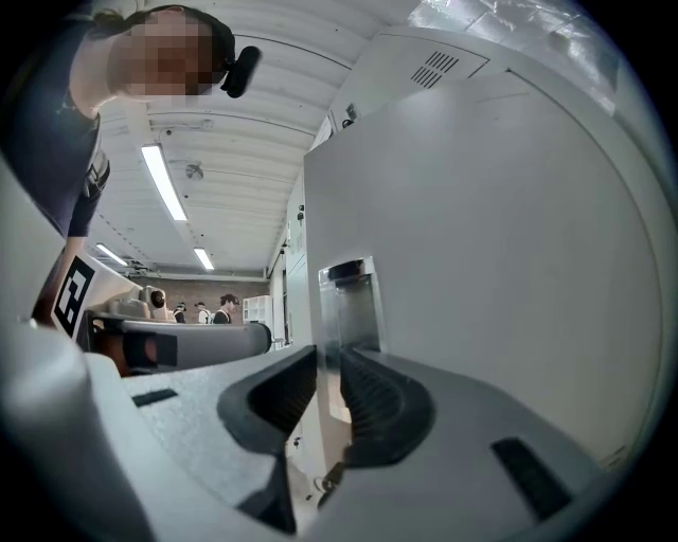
<question>So how far away from us is the surface at [302, 147] in this picture (m)? Reply in plain English.</question>
<answer>The surface at [302, 147] has a depth from the camera of 1.47 m.</answer>
<question>How far does the camera sit from the surface at [234, 199] (m)? Reply in plain English.</question>
<answer>The photo places the surface at [234, 199] at a depth of 2.00 m.</answer>
<question>How far does the surface at [262, 188] lie from the point of view of this shot (m)? Reply in plain English.</question>
<answer>The distance between the lens and the surface at [262, 188] is 1.93 m.</answer>
<question>What distance separates the surface at [227, 188] from the camera (m)? Reply in plain English.</question>
<answer>The camera sees the surface at [227, 188] at a depth of 1.79 m.</answer>
<question>I need to know which of the surface at [282, 305] and the surface at [291, 258] is farther from the camera. Reply in plain English.</question>
<answer>Of the surface at [282, 305] and the surface at [291, 258], the one with the larger depth is the surface at [282, 305].</answer>
